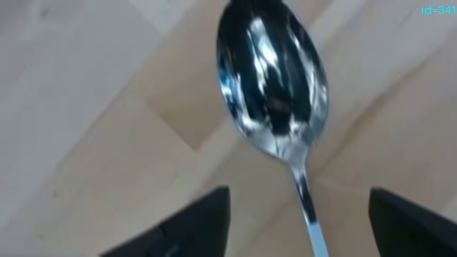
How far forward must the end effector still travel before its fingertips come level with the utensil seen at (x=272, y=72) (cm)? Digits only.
2.6
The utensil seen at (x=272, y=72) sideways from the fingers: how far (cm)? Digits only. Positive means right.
-0.6
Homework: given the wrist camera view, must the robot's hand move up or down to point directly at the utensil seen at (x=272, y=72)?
up
